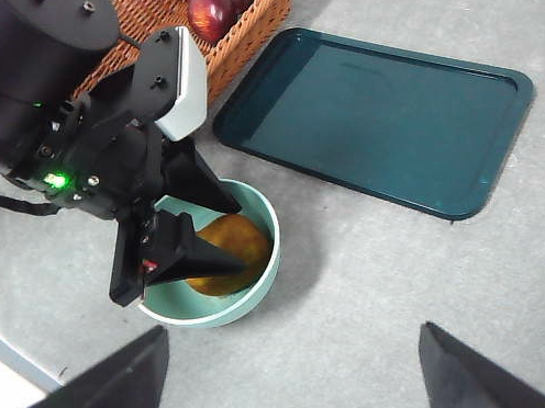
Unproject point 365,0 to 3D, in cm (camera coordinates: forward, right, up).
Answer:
(55.0, 10.2, 22.3)

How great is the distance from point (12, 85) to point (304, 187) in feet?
0.846

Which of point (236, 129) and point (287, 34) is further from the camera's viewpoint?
point (287, 34)

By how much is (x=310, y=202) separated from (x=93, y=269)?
20.0cm

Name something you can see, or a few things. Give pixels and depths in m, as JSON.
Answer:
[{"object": "dark teal plate", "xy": [371, 112], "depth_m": 0.458}]

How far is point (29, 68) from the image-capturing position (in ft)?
0.718

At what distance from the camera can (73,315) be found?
0.424 metres

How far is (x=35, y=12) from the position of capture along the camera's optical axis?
0.207 meters

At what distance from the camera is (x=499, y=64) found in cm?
45.6

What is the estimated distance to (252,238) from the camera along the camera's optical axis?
0.369 m

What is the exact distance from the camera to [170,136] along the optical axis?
0.868 feet

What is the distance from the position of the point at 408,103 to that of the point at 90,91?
280mm

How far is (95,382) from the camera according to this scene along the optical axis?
0.303 feet

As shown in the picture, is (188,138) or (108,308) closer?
(188,138)

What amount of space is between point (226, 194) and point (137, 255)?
9.5 cm

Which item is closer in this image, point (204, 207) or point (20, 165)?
point (20, 165)

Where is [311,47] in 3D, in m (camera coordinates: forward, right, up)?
(0.525, 0.041, 0.164)

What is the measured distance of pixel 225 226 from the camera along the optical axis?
1.223ft
